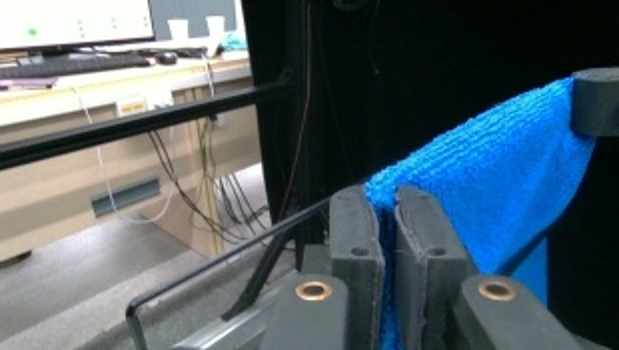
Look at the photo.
Query: Looking at this photo, what's the depth of the spot at pixel (390, 119)? Reply in plain English.
Result: It's 1.35 m away.
Query: Checking: how far is the towel located at (502, 173) from my camera right now? Reply in plain English.
Result: It's 0.16 m away.
Query: The spot at pixel (0, 315) closer than 3 m to the lens? Reply YES or NO.
Result: YES
Query: Depth estimate for the spot at pixel (230, 157), please. Reply in plain English.
Result: Maybe 1.56 m.
Query: Taking the spot at pixel (458, 305) as the reference, how far behind it is the spot at pixel (216, 237) in depth? Reply in plain English.
Result: 1.55 m, approximately.
